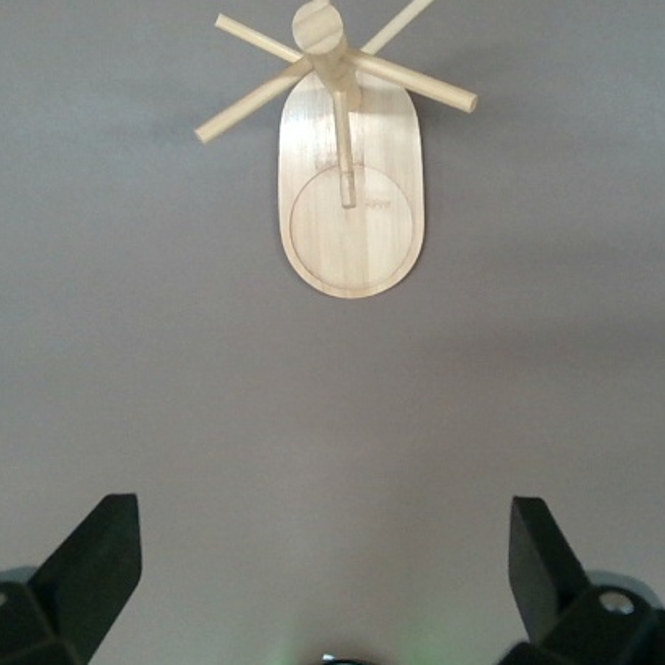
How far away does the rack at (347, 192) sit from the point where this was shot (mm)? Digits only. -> 425
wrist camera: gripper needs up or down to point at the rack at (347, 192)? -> up
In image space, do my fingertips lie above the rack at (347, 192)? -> no
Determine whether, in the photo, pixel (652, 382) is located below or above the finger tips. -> above
